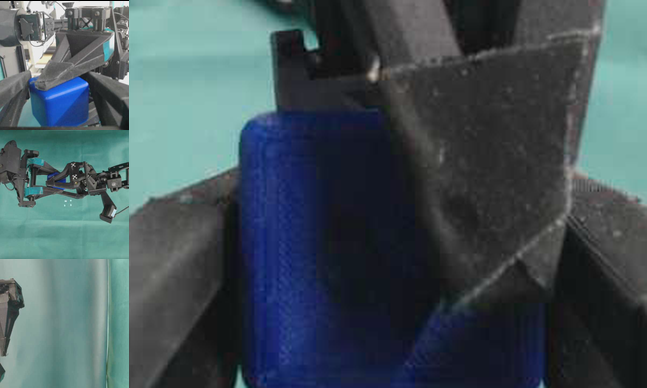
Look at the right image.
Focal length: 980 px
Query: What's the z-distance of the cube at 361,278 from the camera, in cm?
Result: It's 12.5cm away.
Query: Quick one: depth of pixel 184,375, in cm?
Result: 13.3cm from the camera.
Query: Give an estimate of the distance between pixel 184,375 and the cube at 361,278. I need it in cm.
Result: My estimate is 2.9cm.
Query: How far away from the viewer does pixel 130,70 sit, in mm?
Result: 604mm or so.
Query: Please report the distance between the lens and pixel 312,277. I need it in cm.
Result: 12.5cm.
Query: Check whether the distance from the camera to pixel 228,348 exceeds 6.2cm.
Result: Yes.
